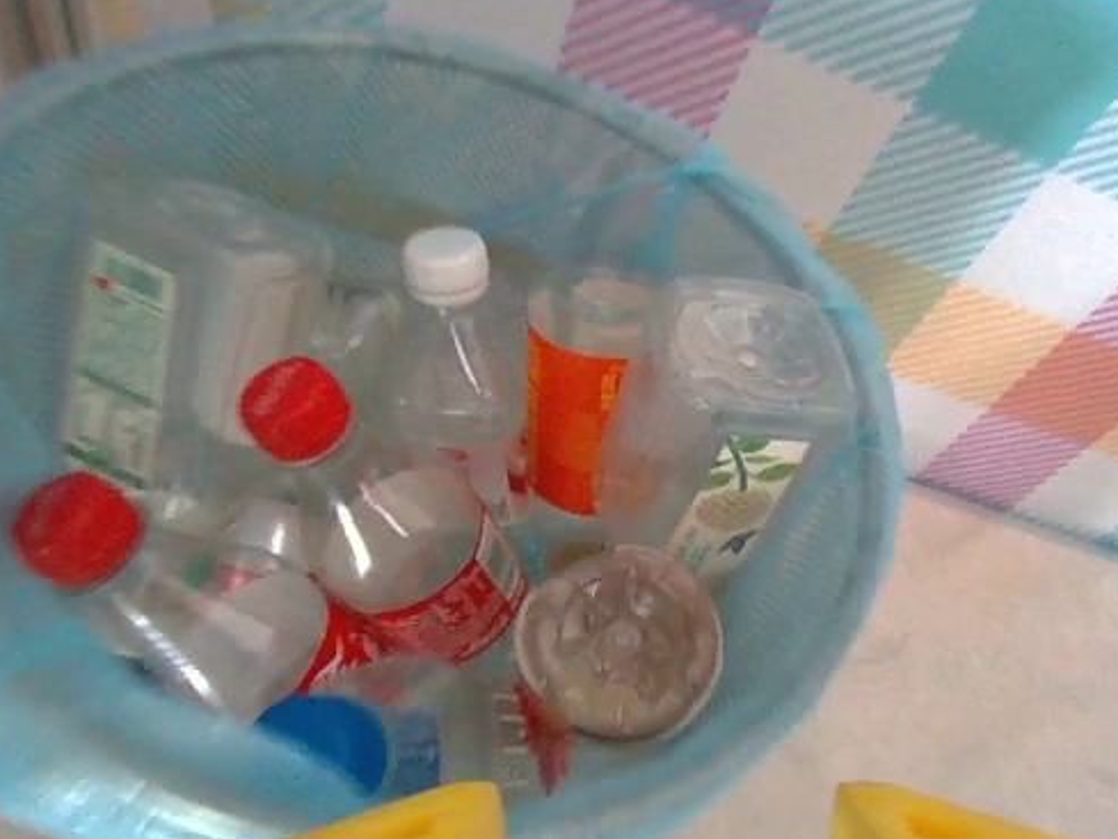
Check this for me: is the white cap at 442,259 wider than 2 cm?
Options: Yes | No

Yes

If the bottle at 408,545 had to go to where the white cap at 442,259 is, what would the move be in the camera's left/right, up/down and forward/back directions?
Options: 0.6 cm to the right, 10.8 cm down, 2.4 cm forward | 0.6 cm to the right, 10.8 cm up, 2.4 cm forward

0.6 cm to the right, 10.8 cm up, 2.4 cm forward

